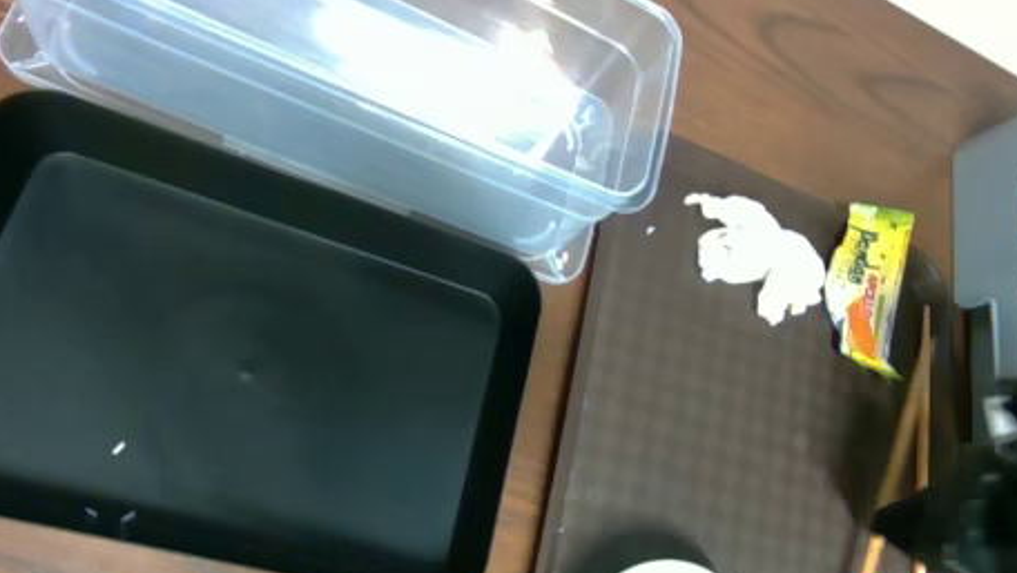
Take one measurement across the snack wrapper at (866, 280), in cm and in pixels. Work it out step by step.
Real span ≈ 11.8 cm
Edges: (858, 362), (874, 205)
Span in pixels = √((874 - 858)² + (362 - 205)²) = 158 px
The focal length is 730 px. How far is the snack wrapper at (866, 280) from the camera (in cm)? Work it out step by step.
Distance from the camera = focal length × real span / span in pixels = 730 × 11.8 / 158 = 54.5 cm
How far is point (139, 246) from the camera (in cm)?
36.1
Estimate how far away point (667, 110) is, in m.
0.378
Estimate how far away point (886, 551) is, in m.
0.488
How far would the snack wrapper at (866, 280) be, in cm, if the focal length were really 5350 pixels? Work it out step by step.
Distance from the camera = focal length × real span / span in pixels = 5350 × 11.8 / 158 = 399.6 cm
